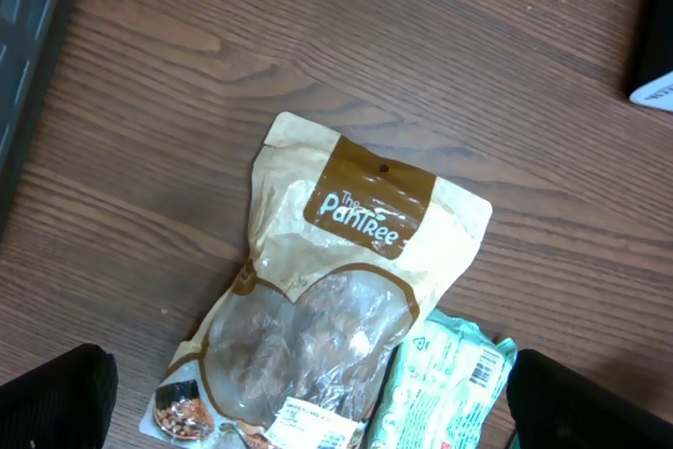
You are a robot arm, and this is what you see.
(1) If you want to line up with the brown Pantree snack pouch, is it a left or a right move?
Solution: right
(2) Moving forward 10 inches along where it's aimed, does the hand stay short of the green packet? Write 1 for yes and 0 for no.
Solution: 0
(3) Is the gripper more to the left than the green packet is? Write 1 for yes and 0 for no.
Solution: 1
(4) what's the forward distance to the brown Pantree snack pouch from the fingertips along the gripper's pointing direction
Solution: 6.1 inches
